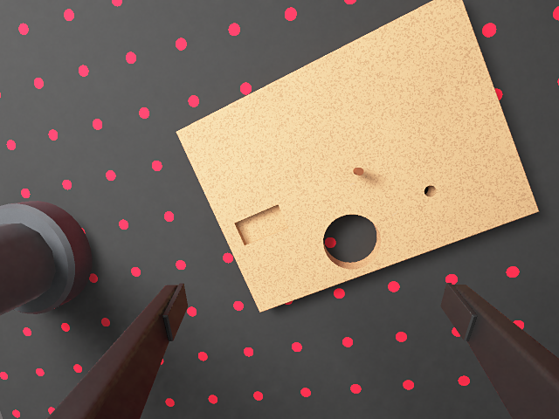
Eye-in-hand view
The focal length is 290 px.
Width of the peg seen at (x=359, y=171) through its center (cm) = 0.5
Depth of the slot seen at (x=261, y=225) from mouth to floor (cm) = 0.5
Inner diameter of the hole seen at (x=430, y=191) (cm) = 0.7
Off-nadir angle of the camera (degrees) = 12
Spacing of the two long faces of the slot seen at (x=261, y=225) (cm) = 1.8
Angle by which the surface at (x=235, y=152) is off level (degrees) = 0
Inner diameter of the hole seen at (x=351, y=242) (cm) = 3.8
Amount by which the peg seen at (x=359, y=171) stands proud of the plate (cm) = 1.6
